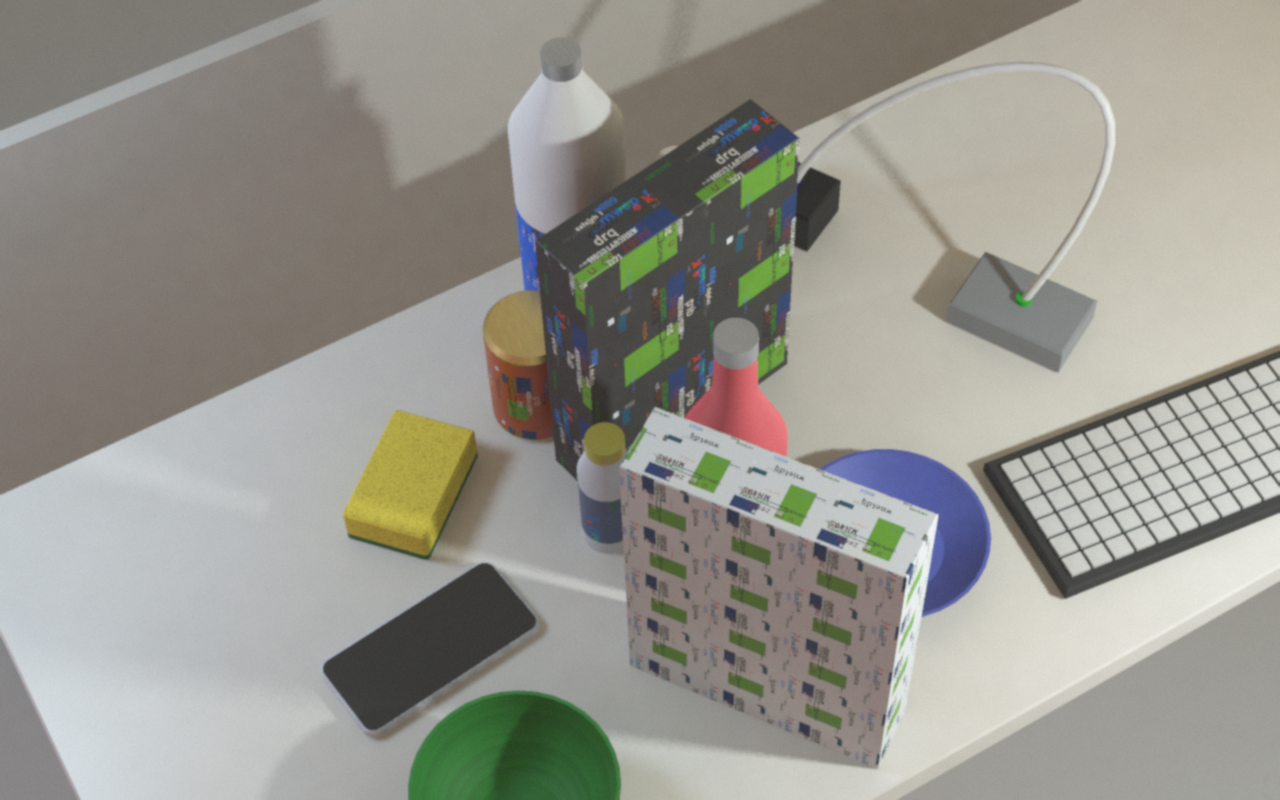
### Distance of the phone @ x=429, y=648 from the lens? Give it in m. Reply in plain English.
1.61 m.

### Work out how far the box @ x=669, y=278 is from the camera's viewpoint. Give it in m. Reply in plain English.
Roughly 1.55 m.

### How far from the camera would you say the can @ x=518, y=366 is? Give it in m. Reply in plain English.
Around 1.65 m.

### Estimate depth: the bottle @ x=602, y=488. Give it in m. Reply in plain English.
Close to 1.60 m.

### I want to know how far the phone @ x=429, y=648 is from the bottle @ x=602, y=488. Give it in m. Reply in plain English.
Around 0.18 m.

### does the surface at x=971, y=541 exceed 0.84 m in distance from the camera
yes

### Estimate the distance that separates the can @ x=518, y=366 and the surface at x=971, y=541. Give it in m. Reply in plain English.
0.37 m or so.

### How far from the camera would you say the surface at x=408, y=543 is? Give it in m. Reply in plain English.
Somewhere near 1.65 m.

